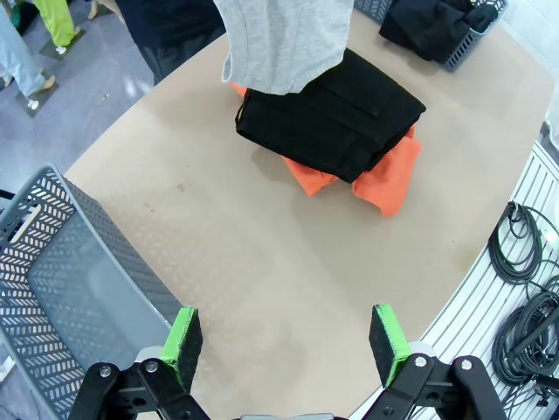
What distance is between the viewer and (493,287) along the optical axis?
1.799ft

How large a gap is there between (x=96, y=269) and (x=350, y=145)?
1.331 feet

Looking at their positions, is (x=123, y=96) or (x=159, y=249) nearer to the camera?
(x=159, y=249)

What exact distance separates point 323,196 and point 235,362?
26.4 centimetres

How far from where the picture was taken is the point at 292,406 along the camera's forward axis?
378mm

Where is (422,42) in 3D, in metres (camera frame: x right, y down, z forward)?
(0.247, -0.290, 0.449)

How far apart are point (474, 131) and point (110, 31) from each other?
2.182m

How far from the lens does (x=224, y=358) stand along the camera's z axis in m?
0.396

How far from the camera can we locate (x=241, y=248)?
1.423 ft

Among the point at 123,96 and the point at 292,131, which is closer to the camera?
the point at 292,131

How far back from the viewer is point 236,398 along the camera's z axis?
0.381 meters

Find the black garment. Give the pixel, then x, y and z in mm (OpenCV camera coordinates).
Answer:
[336, 117], at (75, -120, 388)

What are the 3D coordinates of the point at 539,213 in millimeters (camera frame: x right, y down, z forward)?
(610, 5, 558)

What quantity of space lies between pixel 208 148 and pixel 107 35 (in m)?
1.914

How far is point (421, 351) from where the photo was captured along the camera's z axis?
9.5 centimetres

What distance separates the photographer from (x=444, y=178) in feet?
1.498

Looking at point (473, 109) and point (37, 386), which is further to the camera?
point (473, 109)

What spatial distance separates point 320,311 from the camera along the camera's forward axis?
41.1cm
